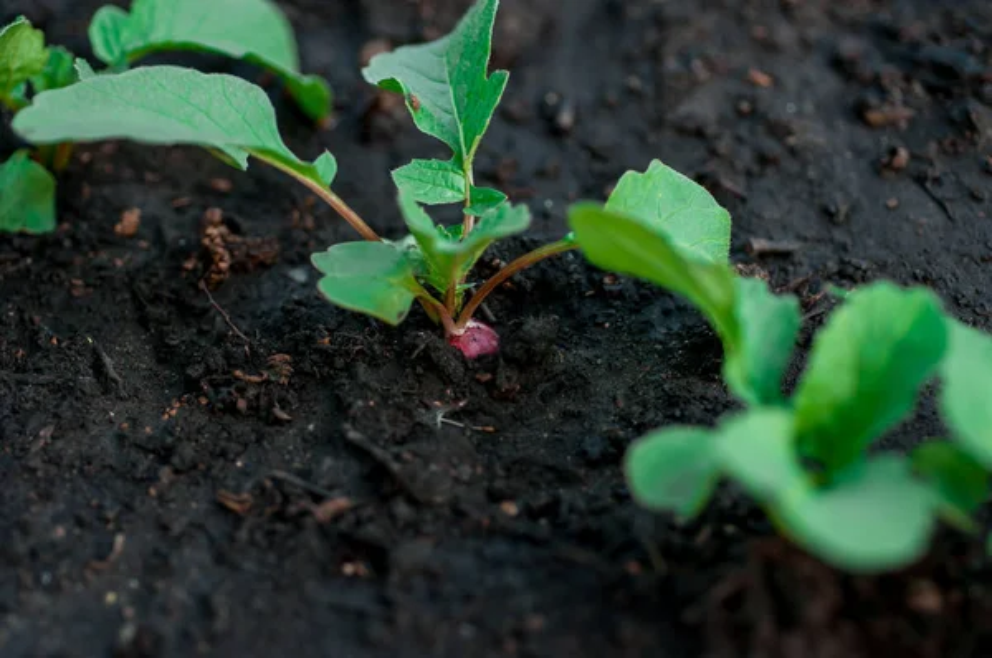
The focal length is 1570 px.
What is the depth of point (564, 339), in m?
0.37
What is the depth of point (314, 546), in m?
0.31
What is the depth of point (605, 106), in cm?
44.7
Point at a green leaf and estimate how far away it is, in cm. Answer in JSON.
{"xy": [166, 116], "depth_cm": 32.4}
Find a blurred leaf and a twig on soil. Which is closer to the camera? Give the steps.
Blurred leaf: pixel (867, 371), depth: about 28.6 cm
Twig on soil: pixel (227, 318), depth: about 37.6 cm
Depths: 28.6 < 37.6
Closer: blurred leaf
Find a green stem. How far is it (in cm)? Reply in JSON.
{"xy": [510, 273], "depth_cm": 34.4}
